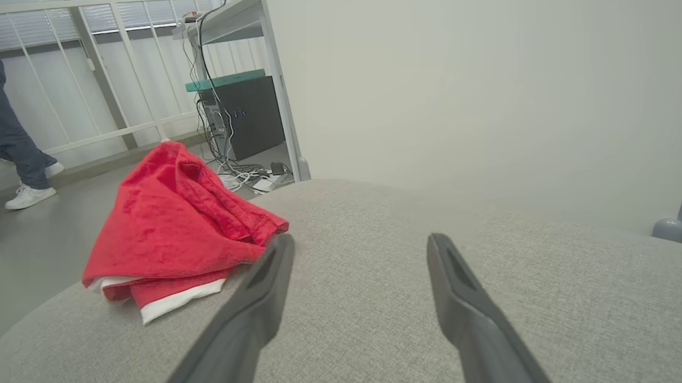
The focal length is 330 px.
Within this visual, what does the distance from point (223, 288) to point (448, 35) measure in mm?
616

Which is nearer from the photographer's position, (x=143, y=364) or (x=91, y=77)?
(x=143, y=364)

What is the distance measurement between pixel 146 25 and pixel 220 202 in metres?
2.903

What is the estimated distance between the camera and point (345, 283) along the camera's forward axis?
0.274m

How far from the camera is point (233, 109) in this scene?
6.976 ft

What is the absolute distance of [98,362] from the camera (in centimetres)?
25.3

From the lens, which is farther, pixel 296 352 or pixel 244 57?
pixel 244 57

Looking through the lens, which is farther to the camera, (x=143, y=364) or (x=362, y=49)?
(x=362, y=49)

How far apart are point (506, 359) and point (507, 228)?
0.298m

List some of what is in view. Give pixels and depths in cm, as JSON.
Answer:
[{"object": "garment", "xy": [173, 234], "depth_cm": 29.5}]

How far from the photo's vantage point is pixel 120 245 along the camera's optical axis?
28.9 centimetres

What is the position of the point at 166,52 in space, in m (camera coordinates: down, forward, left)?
(-1.105, 2.733, 1.386)

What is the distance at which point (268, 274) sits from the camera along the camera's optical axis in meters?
0.087

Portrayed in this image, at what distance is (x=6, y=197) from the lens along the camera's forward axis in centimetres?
235.0

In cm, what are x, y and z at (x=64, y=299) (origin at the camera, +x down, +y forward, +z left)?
(12.1, 36.5, 31.0)

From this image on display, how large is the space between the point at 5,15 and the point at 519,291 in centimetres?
313.2

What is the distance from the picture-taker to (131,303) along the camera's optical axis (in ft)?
1.033

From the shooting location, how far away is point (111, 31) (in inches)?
96.53
